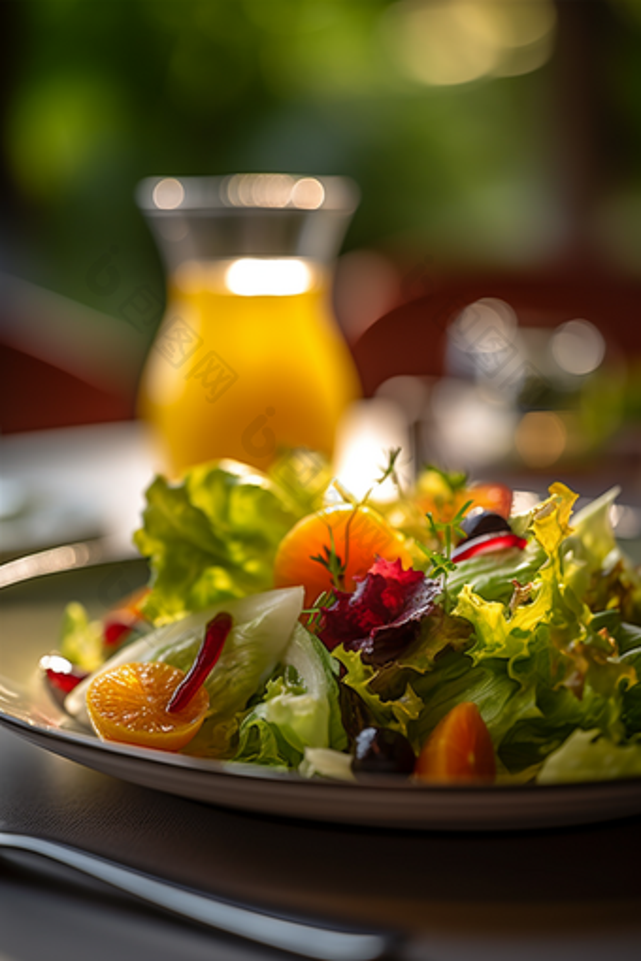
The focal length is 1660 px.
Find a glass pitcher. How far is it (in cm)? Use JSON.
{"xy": [247, 317], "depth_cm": 89.8}
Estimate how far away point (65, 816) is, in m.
0.498
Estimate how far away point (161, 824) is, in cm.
49.0
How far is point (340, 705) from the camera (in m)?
0.529
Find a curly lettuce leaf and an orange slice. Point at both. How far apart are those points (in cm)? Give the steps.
Curly lettuce leaf: pixel (234, 658), depth ≈ 55.9 cm
Orange slice: pixel (319, 541), depth ≈ 58.1 cm
Offset in the image plane ≈ 4.8 cm
Depth offset = 58.1 - 55.9 = 2.2 cm
Distance = √(offset in the image plane² + depth offset²) = √(4.8² + 2.2²) = 5.3 cm
